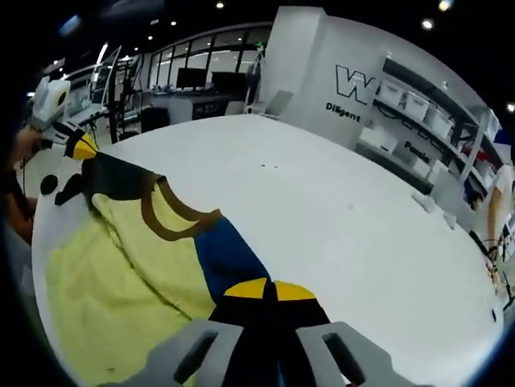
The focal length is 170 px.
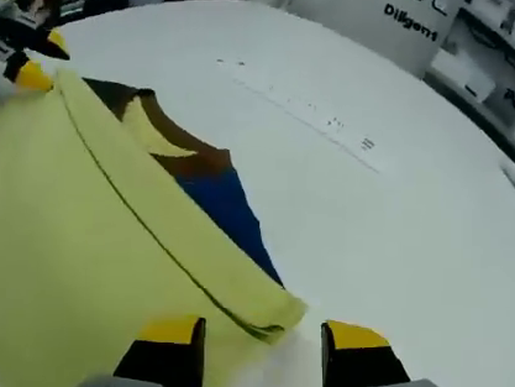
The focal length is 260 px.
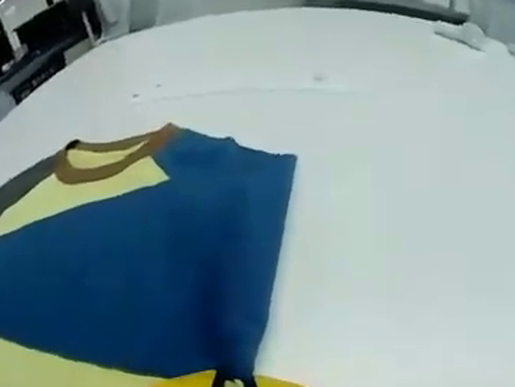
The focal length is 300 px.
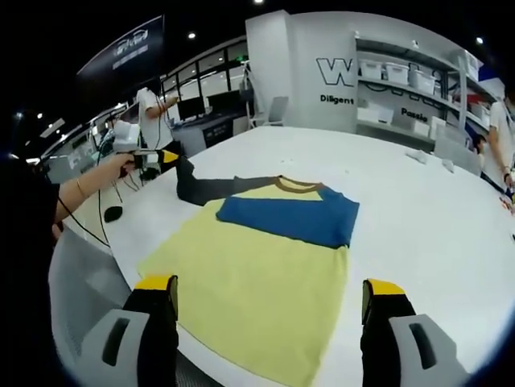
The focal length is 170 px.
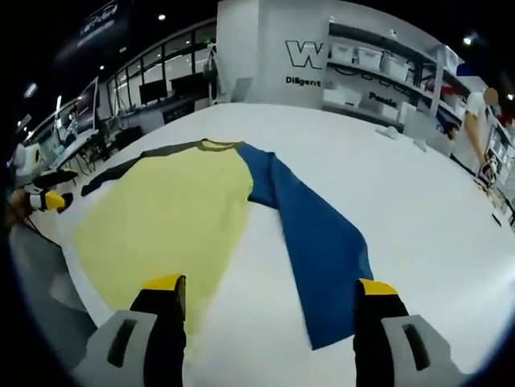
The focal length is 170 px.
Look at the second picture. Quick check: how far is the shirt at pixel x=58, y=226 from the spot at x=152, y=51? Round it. The distance separating the shirt at pixel x=58, y=226 and the spot at x=152, y=51 is roughly 1 foot.
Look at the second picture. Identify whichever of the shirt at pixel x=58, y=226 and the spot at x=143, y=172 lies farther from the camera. Out of the shirt at pixel x=58, y=226 and the spot at x=143, y=172, the one further from the camera is the spot at x=143, y=172.
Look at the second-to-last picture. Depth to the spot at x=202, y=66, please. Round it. The camera's distance to the spot at x=202, y=66 comes out to 10 feet.
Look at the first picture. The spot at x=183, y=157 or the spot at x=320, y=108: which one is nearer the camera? Looking at the spot at x=183, y=157 and the spot at x=320, y=108, the camera sits closer to the spot at x=183, y=157.
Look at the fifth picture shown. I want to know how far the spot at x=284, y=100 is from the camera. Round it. The spot at x=284, y=100 lies at roughly 8 feet from the camera.
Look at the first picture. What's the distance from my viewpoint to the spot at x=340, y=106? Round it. Looking through the camera, the spot at x=340, y=106 is about 7 feet away.
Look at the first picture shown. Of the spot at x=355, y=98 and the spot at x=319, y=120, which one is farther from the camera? Out of the spot at x=319, y=120 and the spot at x=355, y=98, the one further from the camera is the spot at x=319, y=120.
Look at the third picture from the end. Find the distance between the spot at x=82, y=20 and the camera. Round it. The z-distance from the camera to the spot at x=82, y=20 is 6 feet.
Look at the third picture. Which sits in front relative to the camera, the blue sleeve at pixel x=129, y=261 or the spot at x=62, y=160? Looking at the blue sleeve at pixel x=129, y=261 and the spot at x=62, y=160, the camera sits closer to the blue sleeve at pixel x=129, y=261.
